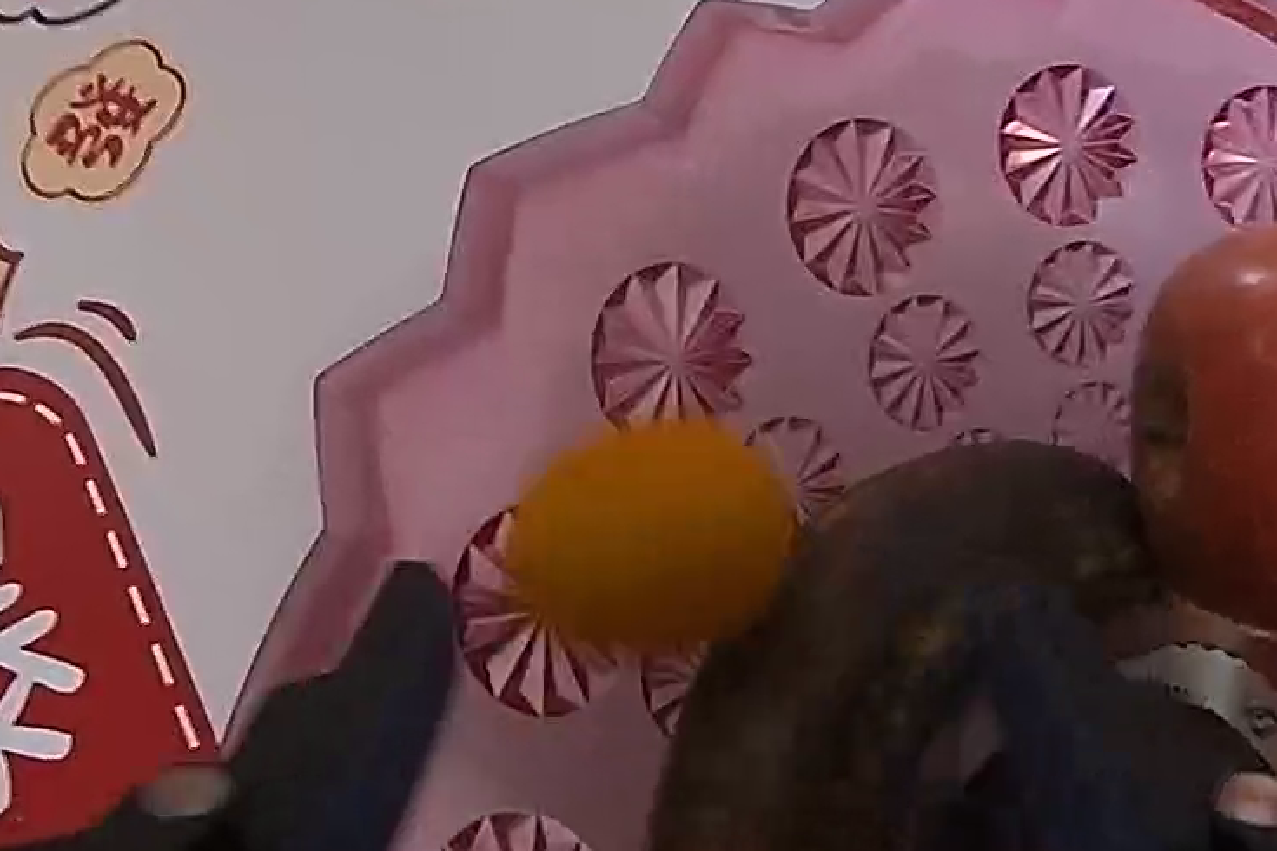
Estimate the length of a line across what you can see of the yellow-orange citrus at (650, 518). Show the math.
Actual span ≈ 3.0 cm
Opposite edges: (650, 422), (650, 657)
Span in pixels = 657 − 422 = 235 px
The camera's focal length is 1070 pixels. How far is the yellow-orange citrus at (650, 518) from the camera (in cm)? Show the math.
Distance = focal length × actual span ÷ span in pixels = 1070 × 3.0 ÷ 235 = 13.7 cm
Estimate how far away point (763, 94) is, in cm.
16.5
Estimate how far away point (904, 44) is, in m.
0.174
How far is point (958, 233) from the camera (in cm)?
18.4
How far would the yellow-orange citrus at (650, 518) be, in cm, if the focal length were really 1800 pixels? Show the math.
Distance = focal length × actual span ÷ span in pixels = 1800 × 3.0 ÷ 235 = 23.0 cm
